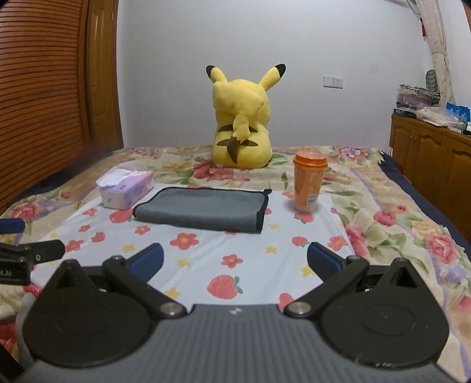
After turning the picture upside down, would the orange cup end up nearer the top edge than the yellow plush toy?
A) no
B) yes
Answer: B
If a robot cleared objects in order of distance from the camera, nearest first, would the orange cup be cleared before the yellow plush toy?
A) yes
B) no
Answer: A
A graduated filter darkens the photo progressively toward its top edge. Which of the yellow plush toy or the orange cup gets darkened more?
A) the orange cup
B) the yellow plush toy
Answer: B
Is the orange cup most distant from the right or left edge of the photo?
A) right
B) left
Answer: B
